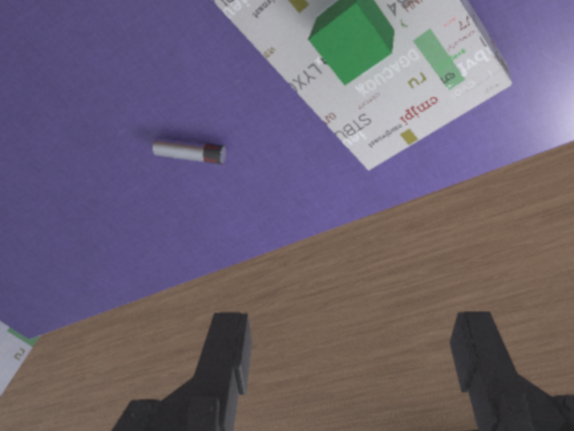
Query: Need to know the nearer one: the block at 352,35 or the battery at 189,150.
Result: the block
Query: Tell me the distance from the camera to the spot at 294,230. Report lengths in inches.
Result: 22 in
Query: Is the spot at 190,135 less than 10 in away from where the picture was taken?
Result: no
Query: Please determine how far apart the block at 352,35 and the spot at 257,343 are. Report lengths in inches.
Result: 89 in
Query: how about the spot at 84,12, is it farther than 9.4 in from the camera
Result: yes
